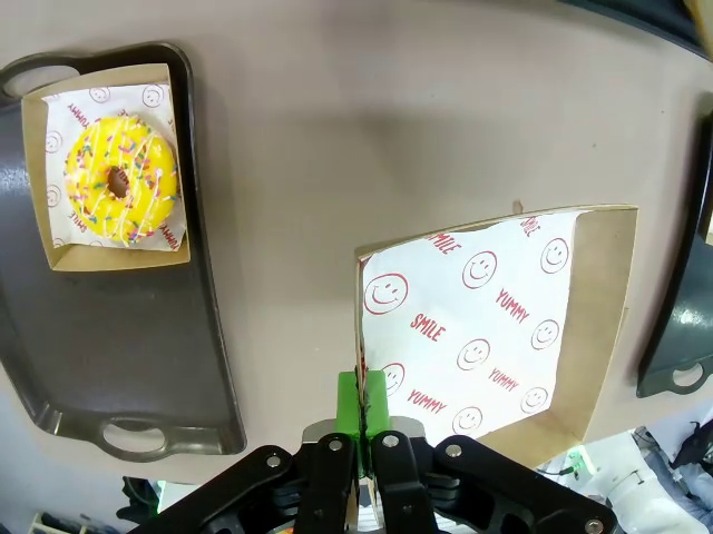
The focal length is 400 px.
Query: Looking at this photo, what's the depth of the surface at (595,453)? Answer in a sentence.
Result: It's about 0.674 m away.
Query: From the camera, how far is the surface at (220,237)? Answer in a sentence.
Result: That's 0.312 m.
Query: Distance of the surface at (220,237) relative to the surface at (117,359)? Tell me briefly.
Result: Roughly 0.178 m in a straight line.
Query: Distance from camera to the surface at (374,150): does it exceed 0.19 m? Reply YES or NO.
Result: YES.
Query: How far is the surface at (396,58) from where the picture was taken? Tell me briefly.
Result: Somewhere near 0.263 m.
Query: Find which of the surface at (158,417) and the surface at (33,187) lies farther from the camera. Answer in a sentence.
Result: My answer is the surface at (158,417).
